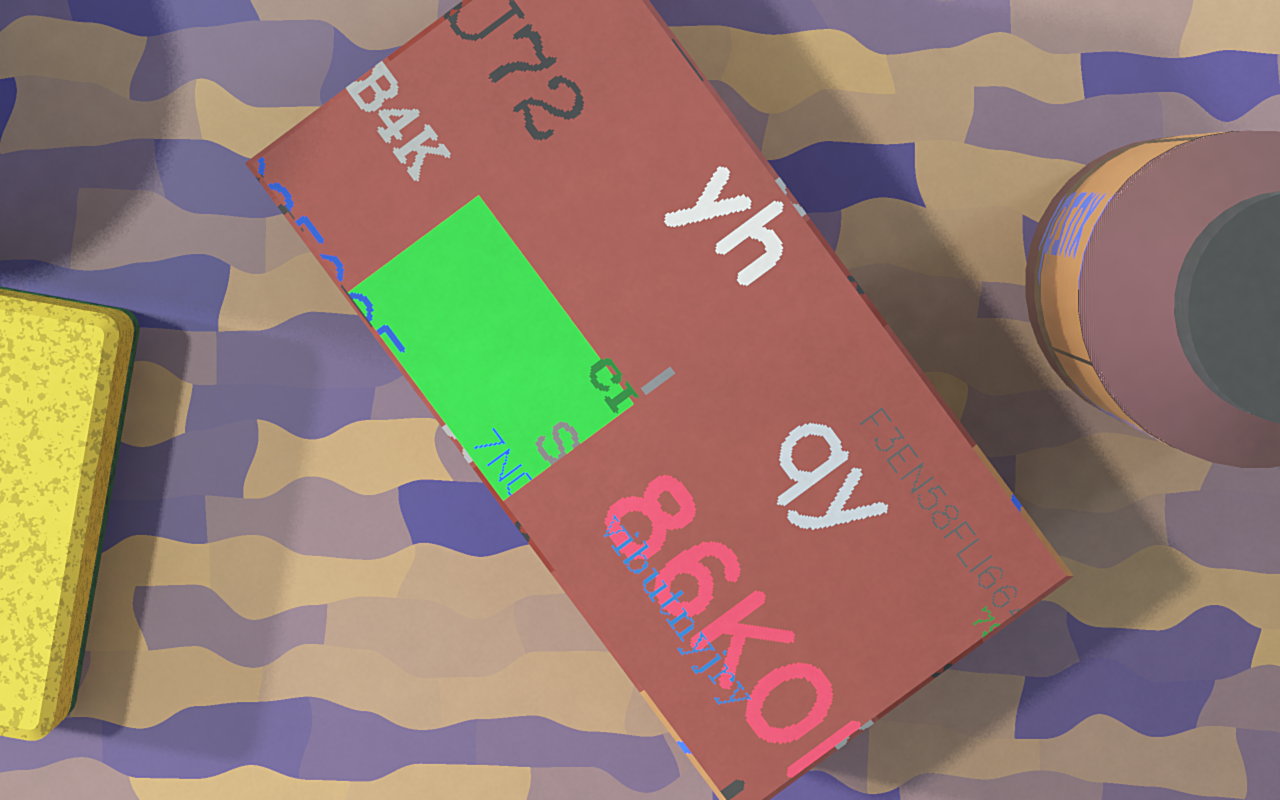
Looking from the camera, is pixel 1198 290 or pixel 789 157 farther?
pixel 789 157

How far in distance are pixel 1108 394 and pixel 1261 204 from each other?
60 millimetres

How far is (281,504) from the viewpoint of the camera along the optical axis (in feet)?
2.029

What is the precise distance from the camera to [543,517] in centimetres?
54.4

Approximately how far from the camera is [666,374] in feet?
1.781

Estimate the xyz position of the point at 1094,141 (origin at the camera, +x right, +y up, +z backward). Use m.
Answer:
(0.072, 0.041, -0.615)

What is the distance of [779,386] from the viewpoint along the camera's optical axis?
54.3 cm

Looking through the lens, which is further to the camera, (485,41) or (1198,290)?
(485,41)

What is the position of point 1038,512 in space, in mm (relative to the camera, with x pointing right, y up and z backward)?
(64, -18, -619)

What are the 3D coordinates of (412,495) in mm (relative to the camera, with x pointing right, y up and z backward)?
(-36, -15, -618)

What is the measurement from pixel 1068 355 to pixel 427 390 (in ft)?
0.320

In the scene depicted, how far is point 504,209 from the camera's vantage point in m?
0.541

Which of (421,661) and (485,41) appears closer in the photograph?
(485,41)

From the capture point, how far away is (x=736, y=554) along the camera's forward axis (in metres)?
0.544

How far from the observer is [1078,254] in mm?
548

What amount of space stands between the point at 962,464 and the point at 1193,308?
0.201 ft

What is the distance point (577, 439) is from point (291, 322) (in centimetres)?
8.9

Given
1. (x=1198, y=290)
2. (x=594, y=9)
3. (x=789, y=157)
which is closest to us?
(x=1198, y=290)

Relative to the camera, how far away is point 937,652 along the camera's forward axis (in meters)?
0.545

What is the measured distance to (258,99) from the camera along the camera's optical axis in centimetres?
61.5

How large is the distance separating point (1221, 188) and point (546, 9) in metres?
0.098

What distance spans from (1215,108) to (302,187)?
6.22 inches

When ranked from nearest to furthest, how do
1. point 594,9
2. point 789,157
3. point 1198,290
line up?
point 1198,290
point 594,9
point 789,157
